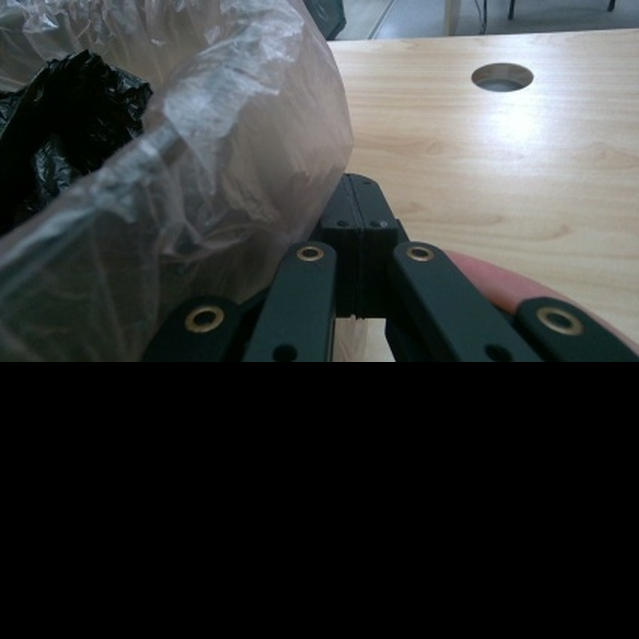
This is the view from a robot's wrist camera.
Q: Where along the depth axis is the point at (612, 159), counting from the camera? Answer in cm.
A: 21.1 centimeters
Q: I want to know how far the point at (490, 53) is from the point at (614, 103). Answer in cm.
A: 11.9 centimeters
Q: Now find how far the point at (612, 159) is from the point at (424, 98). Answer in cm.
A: 14.2 centimeters
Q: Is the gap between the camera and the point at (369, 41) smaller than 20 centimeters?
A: No
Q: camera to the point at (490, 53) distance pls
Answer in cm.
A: 32.7 centimeters
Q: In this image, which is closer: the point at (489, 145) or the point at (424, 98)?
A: The point at (489, 145)
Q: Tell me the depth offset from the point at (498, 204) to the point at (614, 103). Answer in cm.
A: 3.9 centimeters
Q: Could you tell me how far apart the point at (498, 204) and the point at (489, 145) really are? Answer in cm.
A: 5.6 centimeters
